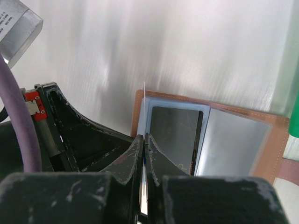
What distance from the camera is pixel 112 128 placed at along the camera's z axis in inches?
9.44

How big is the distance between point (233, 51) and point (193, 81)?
4.9cm

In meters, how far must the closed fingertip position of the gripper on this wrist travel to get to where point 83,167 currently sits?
0.062

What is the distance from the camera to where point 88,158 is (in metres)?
0.168

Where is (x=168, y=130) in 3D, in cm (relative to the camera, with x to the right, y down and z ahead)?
(2.1, 1.9, 19.8)

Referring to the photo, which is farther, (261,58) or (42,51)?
(42,51)

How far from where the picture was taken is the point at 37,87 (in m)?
0.141

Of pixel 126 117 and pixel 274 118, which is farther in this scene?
pixel 126 117

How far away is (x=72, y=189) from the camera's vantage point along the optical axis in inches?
1.25

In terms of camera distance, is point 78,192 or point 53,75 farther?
point 53,75

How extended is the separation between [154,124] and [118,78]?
3.02 inches

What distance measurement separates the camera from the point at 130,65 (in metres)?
0.220

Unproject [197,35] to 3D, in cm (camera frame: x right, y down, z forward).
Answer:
(5.1, -8.2, 19.1)

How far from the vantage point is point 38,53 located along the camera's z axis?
0.854 feet

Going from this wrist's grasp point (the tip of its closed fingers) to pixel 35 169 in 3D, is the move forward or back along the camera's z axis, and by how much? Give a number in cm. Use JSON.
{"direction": "back", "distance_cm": 6.2}

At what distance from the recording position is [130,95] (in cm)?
22.5

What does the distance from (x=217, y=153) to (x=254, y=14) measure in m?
0.141

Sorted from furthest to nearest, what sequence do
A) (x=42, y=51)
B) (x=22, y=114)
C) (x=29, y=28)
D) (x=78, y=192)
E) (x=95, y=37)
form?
(x=42, y=51)
(x=95, y=37)
(x=29, y=28)
(x=22, y=114)
(x=78, y=192)

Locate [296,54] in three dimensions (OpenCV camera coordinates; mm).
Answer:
(136, -54, 167)

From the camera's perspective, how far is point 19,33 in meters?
0.120

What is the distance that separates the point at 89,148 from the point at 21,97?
97 millimetres

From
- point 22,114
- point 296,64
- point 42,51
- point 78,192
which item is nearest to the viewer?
point 78,192

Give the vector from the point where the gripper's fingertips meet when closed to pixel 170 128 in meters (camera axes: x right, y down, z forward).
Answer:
(0.026, -0.004, 0.049)

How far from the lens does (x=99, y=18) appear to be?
22.3 centimetres

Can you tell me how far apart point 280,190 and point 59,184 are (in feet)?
0.744

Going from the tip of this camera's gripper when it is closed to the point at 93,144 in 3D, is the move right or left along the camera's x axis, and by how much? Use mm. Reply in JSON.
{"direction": "left", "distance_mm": 48}

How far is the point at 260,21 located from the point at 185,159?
156mm
